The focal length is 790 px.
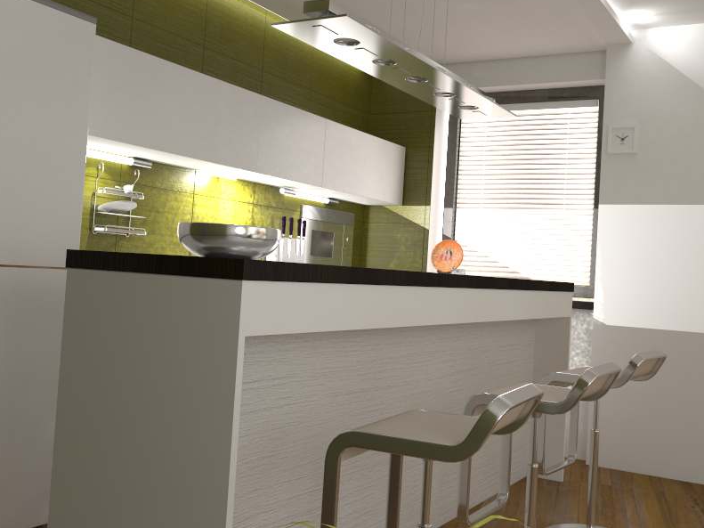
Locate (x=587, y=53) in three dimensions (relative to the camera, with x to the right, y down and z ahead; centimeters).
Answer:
(156, -139, 513)

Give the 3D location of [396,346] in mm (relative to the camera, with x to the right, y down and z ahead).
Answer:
(178, 328, 3140)

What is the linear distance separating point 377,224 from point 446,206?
0.53 metres

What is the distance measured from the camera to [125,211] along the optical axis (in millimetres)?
4030

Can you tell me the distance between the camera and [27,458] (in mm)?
3083

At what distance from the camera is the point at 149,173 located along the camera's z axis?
4148 millimetres

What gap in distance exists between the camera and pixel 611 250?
489 cm

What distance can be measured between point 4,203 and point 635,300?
11.7 feet

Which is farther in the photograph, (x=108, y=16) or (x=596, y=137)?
(x=596, y=137)

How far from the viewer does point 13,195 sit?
2.97 meters

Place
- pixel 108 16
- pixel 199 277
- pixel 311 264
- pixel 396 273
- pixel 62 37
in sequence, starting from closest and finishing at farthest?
pixel 199 277 < pixel 311 264 < pixel 396 273 < pixel 62 37 < pixel 108 16

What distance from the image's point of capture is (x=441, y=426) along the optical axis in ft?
6.59

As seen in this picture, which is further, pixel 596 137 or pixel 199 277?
pixel 596 137

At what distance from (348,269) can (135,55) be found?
1802mm

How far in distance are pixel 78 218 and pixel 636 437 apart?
3461mm

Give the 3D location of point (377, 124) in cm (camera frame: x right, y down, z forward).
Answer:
(20, -106, 596)

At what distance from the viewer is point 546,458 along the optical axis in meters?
4.52

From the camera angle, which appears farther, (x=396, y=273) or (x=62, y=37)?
(x=62, y=37)

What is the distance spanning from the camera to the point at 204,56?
4.44 m

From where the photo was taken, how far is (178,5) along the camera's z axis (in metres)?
4.26

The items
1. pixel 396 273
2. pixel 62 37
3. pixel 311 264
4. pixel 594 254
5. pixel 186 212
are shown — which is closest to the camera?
pixel 311 264

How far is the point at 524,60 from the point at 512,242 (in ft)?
4.15

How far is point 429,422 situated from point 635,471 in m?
3.23
